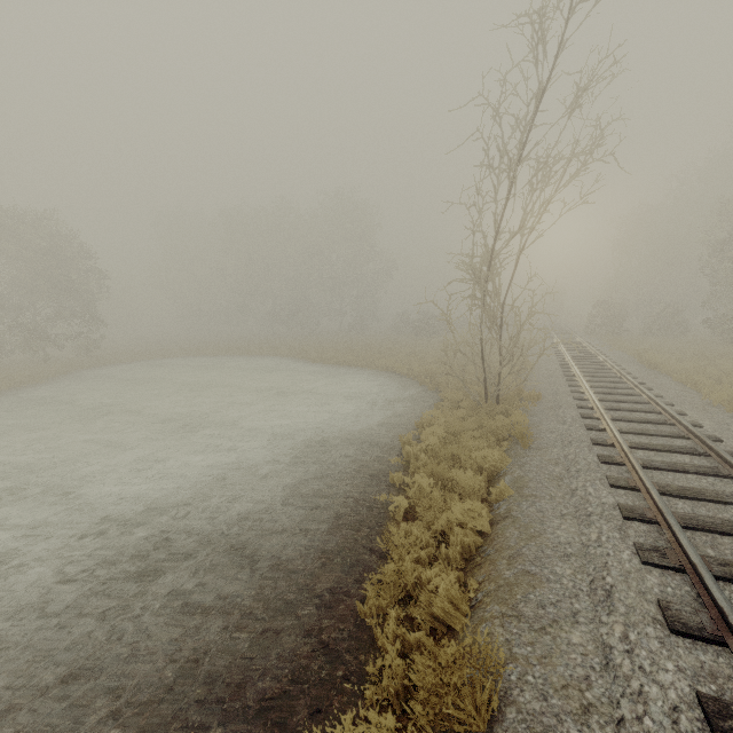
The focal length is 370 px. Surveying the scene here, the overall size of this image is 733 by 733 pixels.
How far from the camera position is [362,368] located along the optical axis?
23.2m

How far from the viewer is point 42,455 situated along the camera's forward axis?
1076 cm

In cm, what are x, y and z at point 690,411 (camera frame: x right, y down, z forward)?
(879, 123, 995)

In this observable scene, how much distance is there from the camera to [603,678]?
126 inches

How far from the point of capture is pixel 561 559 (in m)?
4.69

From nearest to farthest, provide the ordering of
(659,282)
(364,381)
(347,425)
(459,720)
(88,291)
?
(459,720)
(347,425)
(364,381)
(88,291)
(659,282)

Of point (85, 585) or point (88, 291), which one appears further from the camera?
point (88, 291)

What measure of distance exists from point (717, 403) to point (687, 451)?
17.8ft

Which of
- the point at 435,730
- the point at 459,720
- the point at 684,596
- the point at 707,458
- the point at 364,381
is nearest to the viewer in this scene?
the point at 459,720

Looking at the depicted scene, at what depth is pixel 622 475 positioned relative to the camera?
650 centimetres

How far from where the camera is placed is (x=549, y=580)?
14.3 feet

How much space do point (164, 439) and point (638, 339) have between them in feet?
105

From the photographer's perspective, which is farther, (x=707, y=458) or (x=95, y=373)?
(x=95, y=373)

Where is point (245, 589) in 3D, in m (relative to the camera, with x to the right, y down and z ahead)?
(-1.71, 3.16, 5.19)

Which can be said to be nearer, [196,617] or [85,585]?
[196,617]

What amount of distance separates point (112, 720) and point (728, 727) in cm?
523

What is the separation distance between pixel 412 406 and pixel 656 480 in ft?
28.0

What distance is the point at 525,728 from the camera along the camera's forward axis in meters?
2.86
